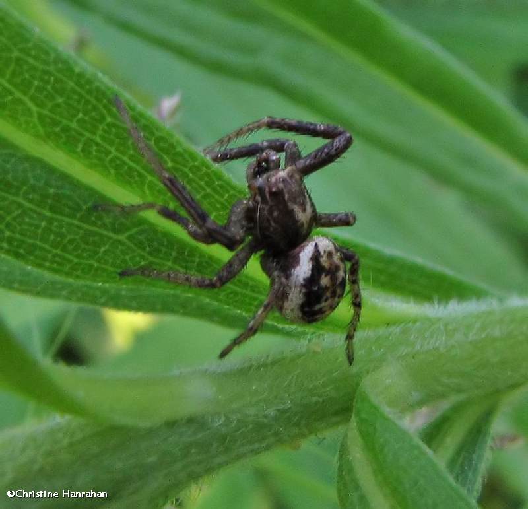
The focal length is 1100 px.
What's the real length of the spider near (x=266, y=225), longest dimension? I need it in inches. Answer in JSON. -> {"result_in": 0.5}
